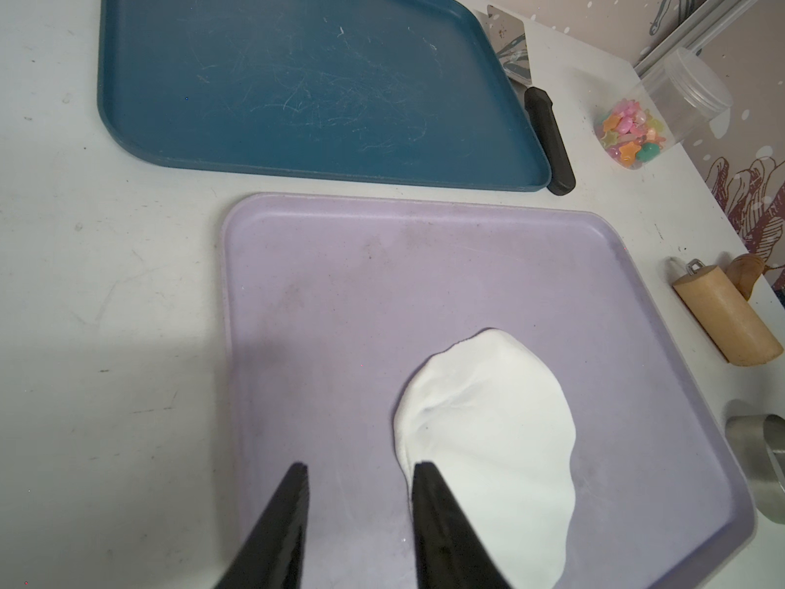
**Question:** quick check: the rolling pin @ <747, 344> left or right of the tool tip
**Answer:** Right.

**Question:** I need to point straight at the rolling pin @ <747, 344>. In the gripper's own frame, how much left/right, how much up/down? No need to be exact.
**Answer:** 370 millimetres right; 100 millimetres down.

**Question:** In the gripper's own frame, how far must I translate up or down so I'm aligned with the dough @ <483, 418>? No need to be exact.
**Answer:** 73 millimetres down.

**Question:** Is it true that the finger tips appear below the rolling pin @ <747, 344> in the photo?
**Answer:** Yes.

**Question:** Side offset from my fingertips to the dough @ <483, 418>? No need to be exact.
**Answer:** 76 millimetres right.

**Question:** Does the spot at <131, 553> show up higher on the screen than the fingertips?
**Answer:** No.

